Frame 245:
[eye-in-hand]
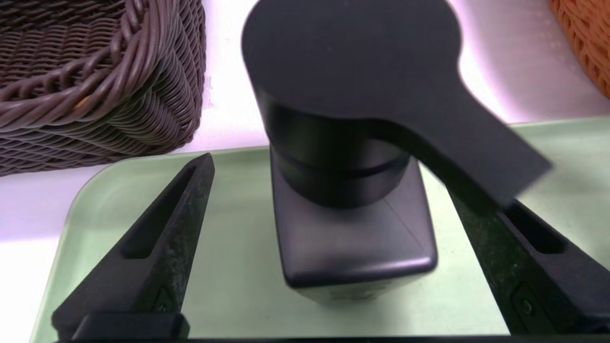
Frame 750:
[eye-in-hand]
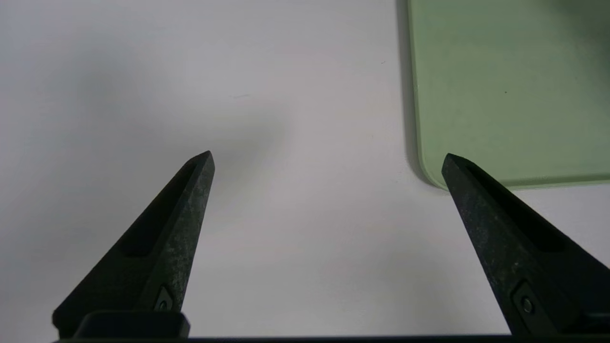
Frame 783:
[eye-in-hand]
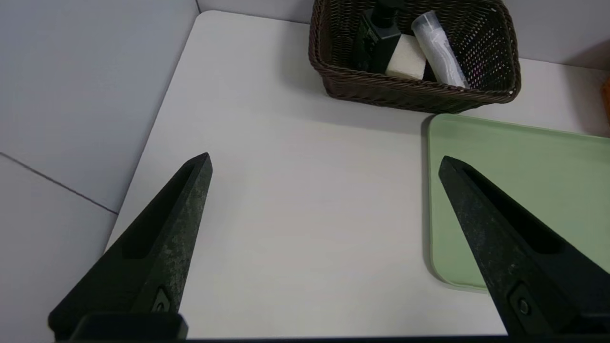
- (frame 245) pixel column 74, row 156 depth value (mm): 185
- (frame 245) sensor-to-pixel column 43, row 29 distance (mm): 256
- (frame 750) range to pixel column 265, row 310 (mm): 257
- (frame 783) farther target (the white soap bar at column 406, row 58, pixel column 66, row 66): white soap bar at column 406, row 58
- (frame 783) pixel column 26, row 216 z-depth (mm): 272
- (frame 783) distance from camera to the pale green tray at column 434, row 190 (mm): 451
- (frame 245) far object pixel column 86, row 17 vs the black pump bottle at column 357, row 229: pixel column 86, row 17
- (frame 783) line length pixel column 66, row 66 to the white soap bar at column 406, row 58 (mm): 457
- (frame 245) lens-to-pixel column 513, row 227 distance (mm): 84
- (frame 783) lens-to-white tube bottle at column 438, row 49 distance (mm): 477
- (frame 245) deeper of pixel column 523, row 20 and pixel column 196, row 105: pixel column 523, row 20
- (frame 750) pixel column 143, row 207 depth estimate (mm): 255
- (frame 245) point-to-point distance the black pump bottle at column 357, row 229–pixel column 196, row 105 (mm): 166
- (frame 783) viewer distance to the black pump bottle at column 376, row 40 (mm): 423
